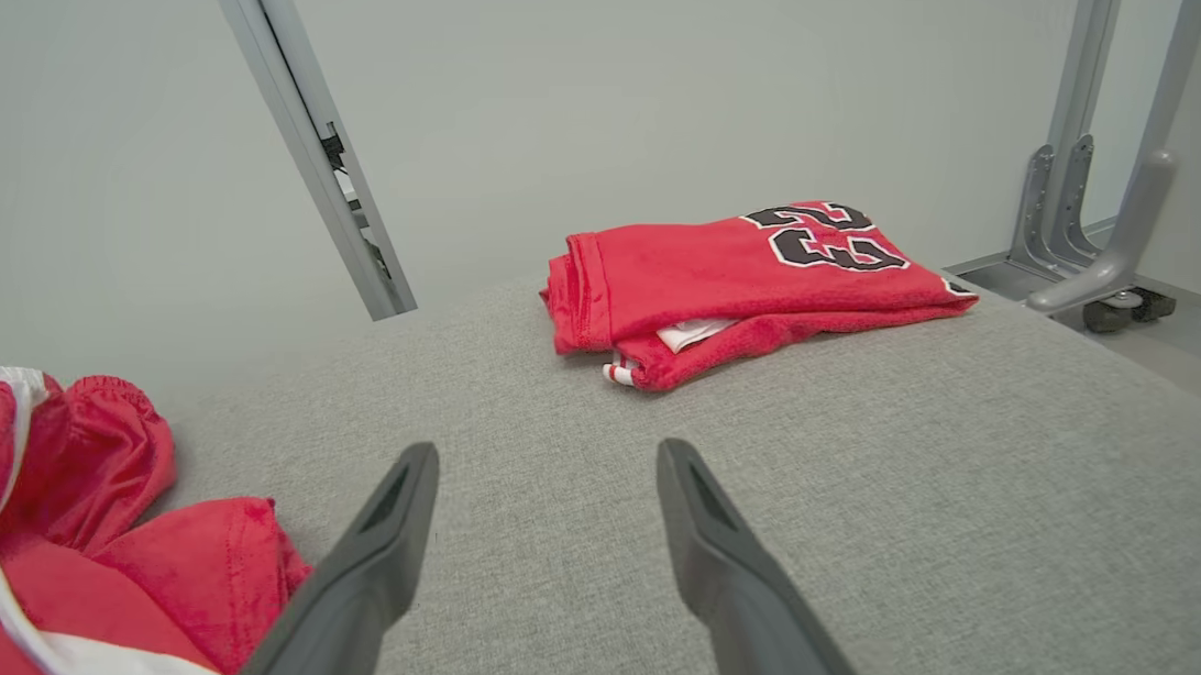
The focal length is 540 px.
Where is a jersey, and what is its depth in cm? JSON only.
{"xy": [739, 273], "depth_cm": 31.3}
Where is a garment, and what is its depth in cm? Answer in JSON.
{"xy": [58, 564], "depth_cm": 20.7}
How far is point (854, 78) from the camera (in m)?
0.701
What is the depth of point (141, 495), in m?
0.282
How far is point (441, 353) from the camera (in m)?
0.370
